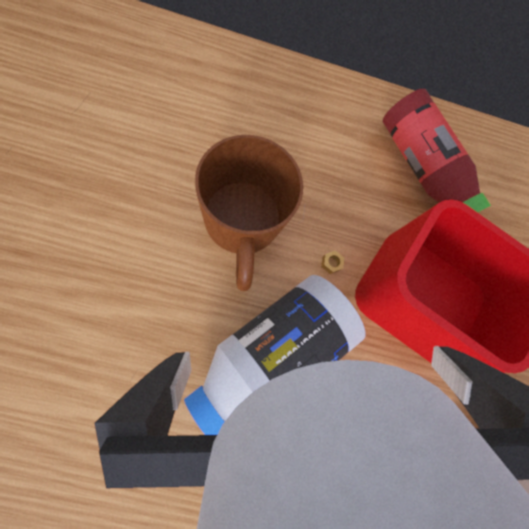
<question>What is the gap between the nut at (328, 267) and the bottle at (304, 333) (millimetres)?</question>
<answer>24</answer>
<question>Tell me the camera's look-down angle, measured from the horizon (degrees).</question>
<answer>74</answer>
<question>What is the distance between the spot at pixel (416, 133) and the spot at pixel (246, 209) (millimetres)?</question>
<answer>159</answer>
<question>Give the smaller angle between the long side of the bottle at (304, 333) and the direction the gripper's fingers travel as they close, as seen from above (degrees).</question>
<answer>36</answer>
